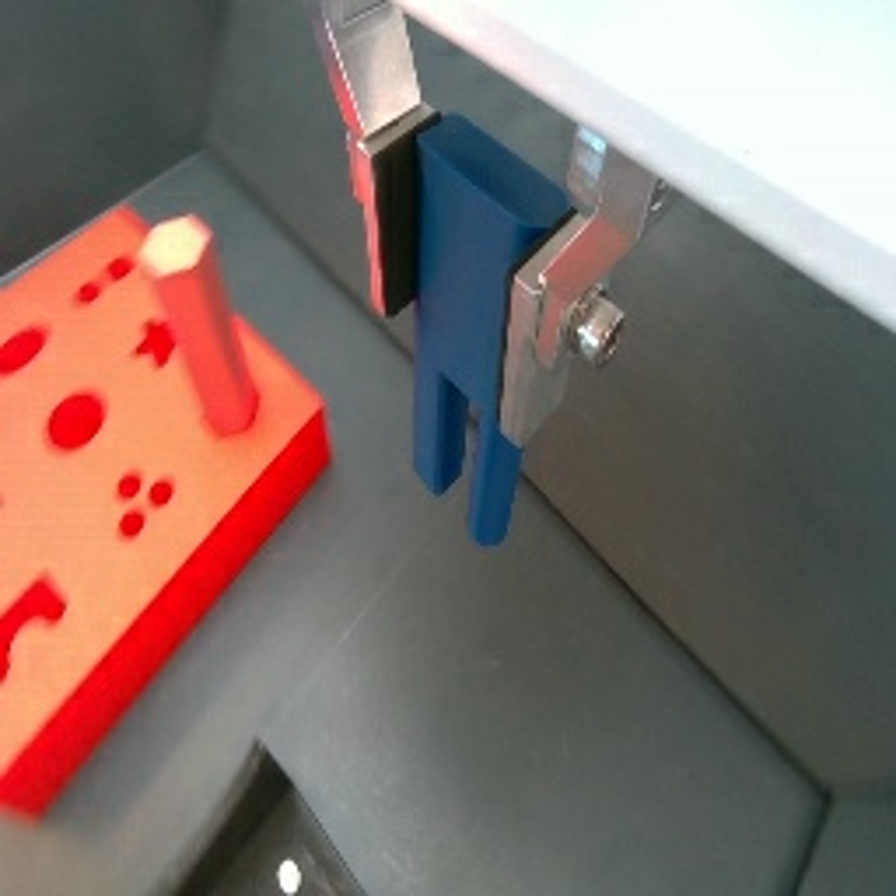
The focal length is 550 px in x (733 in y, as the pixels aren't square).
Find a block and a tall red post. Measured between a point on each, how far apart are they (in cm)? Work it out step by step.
Block: pixel (456, 348), depth: about 14.6 cm
Tall red post: pixel (208, 320), depth: about 28.3 cm
Offset across the image: about 12.8 cm
Depth offset = 28.3 - 14.6 = 13.7 cm
Straight-line distance = sqrt(offset across the image^2 + depth offset^2) = sqrt(12.8^2 + 13.7^2) = 18.7 cm
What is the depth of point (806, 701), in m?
0.303
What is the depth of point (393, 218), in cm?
13.5
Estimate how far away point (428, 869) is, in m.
0.287
